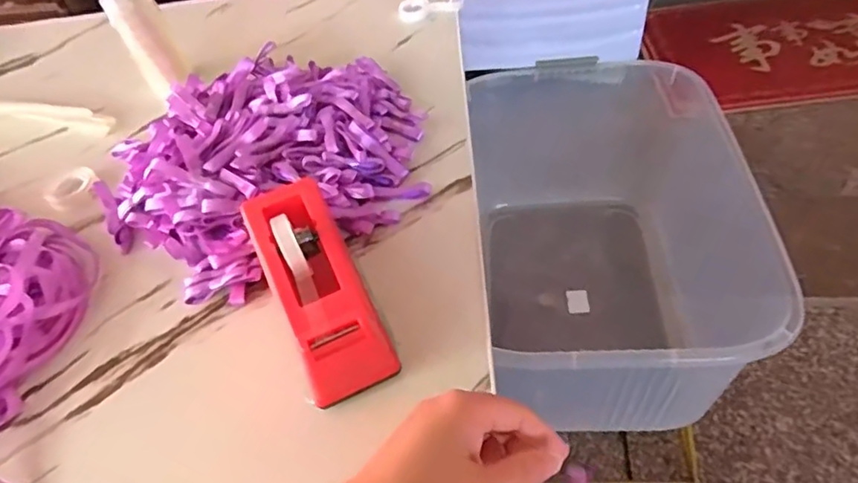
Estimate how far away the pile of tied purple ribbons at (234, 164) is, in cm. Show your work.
Endpoints: (118, 246), (403, 92)
Real size: about 30.1 cm
Apparent size = sqrt((403 - 118)^2 + (246 - 92)^2) = 324 px
Focal length: about 560 px
Distance = focal length * real size / apparent size = 560 * 30.1 / 324 = 52.0 cm
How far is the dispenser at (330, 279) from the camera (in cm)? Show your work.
Endpoints: (280, 186), (362, 391)
Real size: about 15.3 cm
Apparent size = sqrt((362 - 280)^2 + (391 - 186)^2) = 221 px
Distance = focal length * real size / apparent size = 560 * 15.3 / 221 = 38.8 cm
